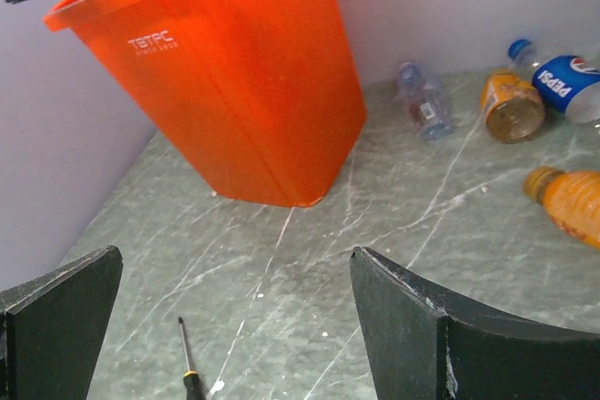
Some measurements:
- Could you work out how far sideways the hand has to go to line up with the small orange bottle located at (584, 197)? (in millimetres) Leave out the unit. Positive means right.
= +321
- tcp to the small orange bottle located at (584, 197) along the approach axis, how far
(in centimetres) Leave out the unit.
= 16.5
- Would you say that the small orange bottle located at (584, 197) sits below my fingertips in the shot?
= no
